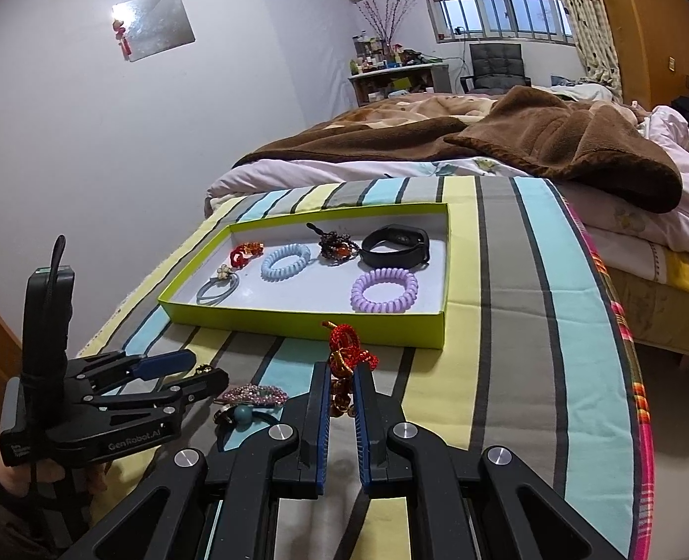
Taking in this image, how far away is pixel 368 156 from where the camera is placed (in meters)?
0.716

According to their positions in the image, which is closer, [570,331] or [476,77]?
[570,331]

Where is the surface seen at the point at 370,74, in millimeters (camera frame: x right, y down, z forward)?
(223, -1701, 2101)

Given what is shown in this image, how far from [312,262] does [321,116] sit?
2.062m

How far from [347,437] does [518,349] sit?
12.3 cm

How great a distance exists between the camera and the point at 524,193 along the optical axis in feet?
1.069

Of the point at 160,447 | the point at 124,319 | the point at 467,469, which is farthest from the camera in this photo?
the point at 124,319

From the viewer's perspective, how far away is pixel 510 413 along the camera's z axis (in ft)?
0.467

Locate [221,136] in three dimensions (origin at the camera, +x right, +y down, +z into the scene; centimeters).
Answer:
(-64.6, -77.4, 140.1)

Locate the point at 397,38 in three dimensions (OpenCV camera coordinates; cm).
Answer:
(47.7, -214.5, 204.1)

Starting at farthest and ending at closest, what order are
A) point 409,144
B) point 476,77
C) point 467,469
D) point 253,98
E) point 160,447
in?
point 476,77 > point 253,98 > point 409,144 > point 160,447 > point 467,469

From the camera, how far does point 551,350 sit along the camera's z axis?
6.42 inches

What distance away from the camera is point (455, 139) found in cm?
59.1

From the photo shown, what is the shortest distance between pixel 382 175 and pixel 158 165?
114.6 centimetres

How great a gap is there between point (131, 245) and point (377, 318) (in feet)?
4.484

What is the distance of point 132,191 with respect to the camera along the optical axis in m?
1.076

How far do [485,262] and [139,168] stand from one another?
1424mm

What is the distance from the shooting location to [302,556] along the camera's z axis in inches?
4.18

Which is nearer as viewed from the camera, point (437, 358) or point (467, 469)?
point (467, 469)

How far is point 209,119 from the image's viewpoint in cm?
131.6

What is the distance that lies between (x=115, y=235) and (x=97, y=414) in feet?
4.264

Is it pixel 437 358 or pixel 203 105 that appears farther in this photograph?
pixel 203 105

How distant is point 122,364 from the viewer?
187mm
